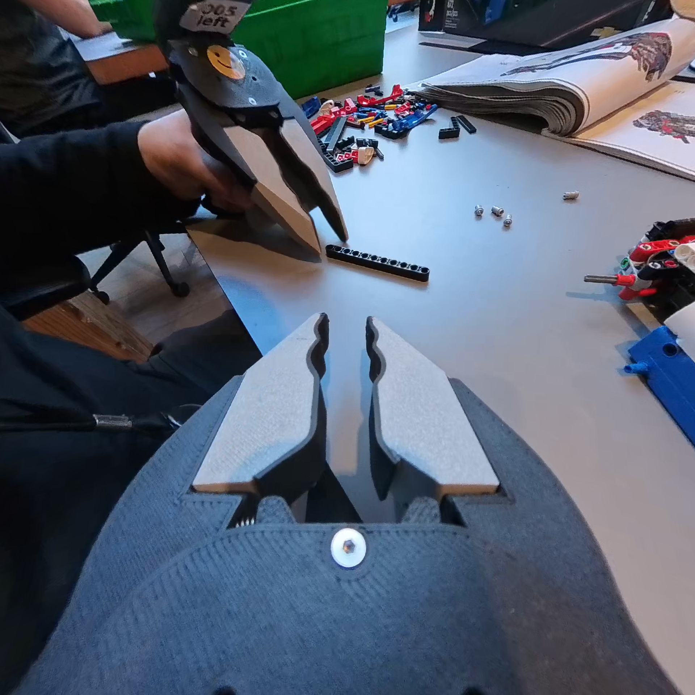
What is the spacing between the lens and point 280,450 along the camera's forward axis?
2.78 inches

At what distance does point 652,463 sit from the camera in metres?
0.131

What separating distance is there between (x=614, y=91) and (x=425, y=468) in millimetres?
428

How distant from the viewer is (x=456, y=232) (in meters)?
0.241

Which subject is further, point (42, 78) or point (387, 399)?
point (42, 78)

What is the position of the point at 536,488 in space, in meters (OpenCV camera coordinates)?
(0.041, 0.031, 0.063)

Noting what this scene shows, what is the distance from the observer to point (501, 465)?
2.69 inches

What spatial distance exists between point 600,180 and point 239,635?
37.2cm

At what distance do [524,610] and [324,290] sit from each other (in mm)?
201

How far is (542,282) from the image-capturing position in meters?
0.199

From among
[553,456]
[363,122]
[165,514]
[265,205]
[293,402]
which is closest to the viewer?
[165,514]

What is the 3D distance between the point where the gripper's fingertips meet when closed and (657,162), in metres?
0.323

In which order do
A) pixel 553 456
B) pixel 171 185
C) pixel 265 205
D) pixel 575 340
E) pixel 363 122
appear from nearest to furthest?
pixel 553 456
pixel 575 340
pixel 265 205
pixel 171 185
pixel 363 122

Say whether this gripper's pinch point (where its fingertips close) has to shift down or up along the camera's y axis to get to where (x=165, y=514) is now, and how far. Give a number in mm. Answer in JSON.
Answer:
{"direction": "down", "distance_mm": 47}

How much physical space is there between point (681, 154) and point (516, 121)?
161 millimetres

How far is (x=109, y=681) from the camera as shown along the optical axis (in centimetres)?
3.7

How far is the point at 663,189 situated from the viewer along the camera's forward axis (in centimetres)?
24.0

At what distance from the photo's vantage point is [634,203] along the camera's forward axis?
9.20 inches

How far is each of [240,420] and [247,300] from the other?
16.4 cm

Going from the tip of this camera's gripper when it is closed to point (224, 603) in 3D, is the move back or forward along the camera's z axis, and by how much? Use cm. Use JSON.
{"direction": "back", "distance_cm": 10.9}

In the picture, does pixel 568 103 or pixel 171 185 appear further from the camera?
pixel 568 103

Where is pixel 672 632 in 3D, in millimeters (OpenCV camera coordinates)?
(113, 99, 101)

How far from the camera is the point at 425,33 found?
64.3 centimetres

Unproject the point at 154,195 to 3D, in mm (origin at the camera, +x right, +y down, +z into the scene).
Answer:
(-176, -138, 265)

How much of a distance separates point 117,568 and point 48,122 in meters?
1.362

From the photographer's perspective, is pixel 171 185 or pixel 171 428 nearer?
pixel 171 428

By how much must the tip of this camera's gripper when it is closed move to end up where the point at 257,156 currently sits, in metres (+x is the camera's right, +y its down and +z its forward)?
(-0.064, -0.122, 0.056)
